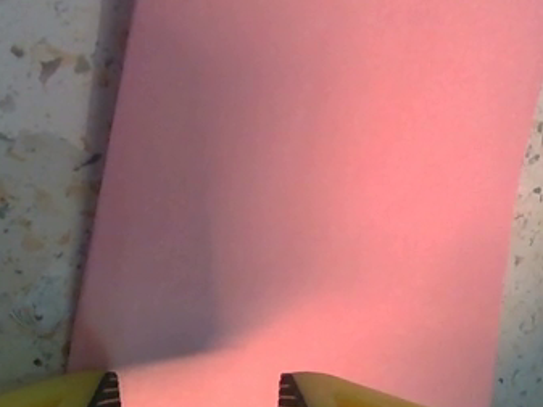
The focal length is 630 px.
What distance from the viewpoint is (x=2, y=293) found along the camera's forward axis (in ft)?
0.255

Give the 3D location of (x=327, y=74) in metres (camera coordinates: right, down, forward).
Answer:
(0.009, -0.020, 0.099)

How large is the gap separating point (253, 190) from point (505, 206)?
0.220 ft

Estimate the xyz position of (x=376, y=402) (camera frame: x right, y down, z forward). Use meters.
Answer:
(0.013, 0.025, 0.081)

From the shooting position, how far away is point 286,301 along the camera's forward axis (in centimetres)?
10.9

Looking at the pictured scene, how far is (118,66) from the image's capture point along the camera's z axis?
7.8 centimetres

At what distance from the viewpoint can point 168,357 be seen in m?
0.098

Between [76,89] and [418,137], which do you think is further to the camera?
[418,137]

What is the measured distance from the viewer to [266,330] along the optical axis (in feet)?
0.356

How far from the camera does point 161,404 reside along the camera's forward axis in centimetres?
10.0

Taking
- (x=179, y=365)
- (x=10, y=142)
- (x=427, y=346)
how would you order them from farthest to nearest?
(x=427, y=346)
(x=179, y=365)
(x=10, y=142)

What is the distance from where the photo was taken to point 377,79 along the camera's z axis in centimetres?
10.6

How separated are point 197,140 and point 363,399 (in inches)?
1.59

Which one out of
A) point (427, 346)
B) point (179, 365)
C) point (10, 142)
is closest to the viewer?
point (10, 142)

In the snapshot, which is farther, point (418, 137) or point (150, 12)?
point (418, 137)

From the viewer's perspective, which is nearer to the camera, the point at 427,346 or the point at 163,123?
the point at 163,123

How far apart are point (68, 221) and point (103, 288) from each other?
0.012m

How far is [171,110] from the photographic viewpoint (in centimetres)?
8.4

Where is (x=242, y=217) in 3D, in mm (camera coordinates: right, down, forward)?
(-5, 2, 98)

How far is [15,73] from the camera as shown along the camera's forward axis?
0.070 m

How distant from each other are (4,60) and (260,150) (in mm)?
41

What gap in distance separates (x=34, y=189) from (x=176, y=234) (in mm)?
23
